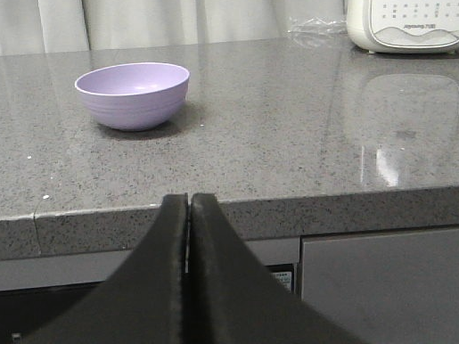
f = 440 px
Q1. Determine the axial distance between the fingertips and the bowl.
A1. 13 inches

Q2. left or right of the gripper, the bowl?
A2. Left

